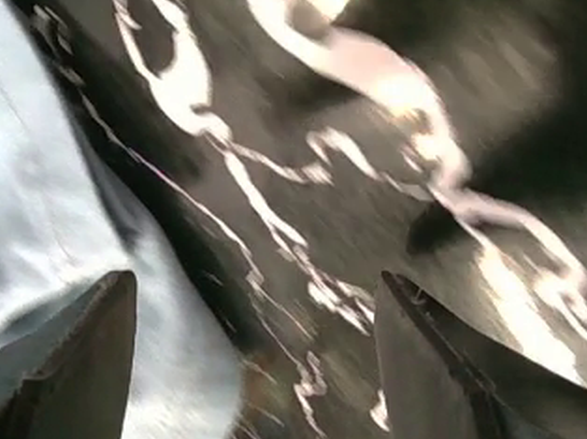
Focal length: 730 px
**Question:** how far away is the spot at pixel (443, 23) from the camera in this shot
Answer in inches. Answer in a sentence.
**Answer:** In this image, the depth of the spot at pixel (443, 23) is roughly 4.4 inches.

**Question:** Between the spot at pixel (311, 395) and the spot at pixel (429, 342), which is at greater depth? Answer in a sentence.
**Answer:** Comparing how far the spot at pixel (311, 395) and the spot at pixel (429, 342) are from the camera, the farther is the spot at pixel (311, 395).

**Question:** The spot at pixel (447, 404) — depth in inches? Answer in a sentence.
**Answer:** The range from the camera to the spot at pixel (447, 404) is 3.7 inches.

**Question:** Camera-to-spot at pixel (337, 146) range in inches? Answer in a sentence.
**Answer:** From the viewpoint of this photo, the spot at pixel (337, 146) is 5.5 inches away.

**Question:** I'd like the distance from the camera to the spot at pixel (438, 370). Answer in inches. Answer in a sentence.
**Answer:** The camera sees the spot at pixel (438, 370) at a depth of 3.9 inches.

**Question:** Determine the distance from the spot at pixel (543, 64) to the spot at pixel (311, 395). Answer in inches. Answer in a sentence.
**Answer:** Going straight from the spot at pixel (543, 64) to the spot at pixel (311, 395) covers 5.4 inches.

